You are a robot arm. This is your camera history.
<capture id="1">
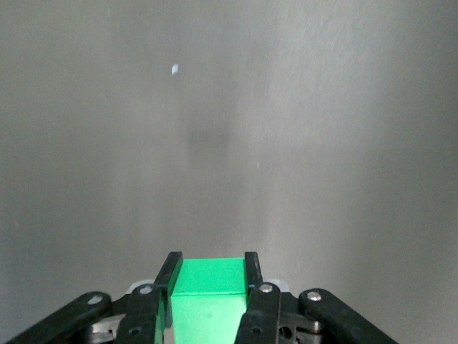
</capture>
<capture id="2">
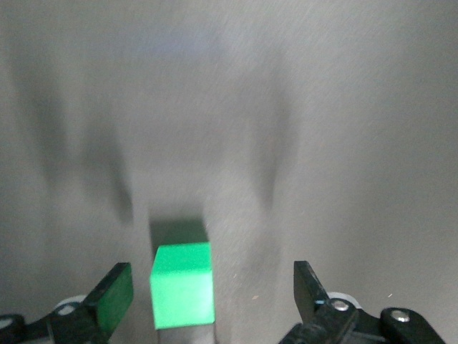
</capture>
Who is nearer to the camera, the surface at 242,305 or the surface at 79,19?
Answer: the surface at 79,19
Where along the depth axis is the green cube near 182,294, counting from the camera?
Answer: roughly 15.9 cm
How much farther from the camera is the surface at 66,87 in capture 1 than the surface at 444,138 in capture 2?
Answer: 6.3 cm
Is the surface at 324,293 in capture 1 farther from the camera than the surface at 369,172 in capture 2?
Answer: no
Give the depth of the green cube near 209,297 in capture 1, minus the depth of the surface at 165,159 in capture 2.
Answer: -4.4 cm
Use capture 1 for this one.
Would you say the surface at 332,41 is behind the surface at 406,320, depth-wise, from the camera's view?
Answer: no
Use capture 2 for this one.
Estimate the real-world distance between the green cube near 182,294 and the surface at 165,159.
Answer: roughly 8.0 cm
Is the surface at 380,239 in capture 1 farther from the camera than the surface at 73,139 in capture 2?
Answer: yes
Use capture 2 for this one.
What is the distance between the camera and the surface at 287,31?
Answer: roughly 15.8 cm
